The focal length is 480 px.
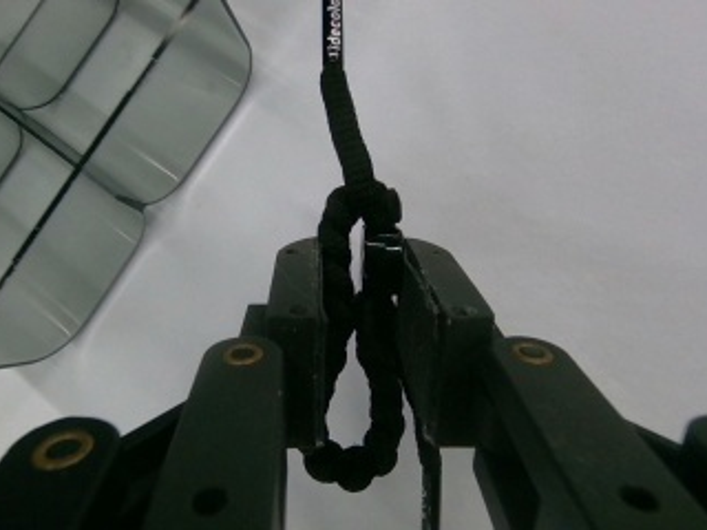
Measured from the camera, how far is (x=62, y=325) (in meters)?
0.145

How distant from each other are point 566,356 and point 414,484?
8.4 cm

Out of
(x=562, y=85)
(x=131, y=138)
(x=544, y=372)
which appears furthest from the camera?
(x=562, y=85)

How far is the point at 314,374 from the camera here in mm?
72

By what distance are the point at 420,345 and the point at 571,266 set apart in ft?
0.268

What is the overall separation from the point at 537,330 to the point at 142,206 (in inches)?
4.84

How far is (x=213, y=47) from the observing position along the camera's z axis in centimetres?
12.9

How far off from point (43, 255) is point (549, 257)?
13.7 centimetres

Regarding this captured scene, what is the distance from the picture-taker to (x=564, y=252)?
140mm

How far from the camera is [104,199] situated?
0.417 feet

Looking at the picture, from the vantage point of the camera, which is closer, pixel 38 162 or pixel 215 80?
pixel 215 80

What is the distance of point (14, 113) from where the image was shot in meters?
0.166

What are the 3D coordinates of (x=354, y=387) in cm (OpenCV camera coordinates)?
(0.0, 3.6, 14.2)

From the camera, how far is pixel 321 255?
3.47 inches

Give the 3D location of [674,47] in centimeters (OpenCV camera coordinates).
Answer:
(9.3, -6.3, 14.2)

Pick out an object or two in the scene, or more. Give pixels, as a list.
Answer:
- black braided cord (359, 210)

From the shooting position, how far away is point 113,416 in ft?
0.499

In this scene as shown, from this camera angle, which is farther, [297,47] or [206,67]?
[297,47]
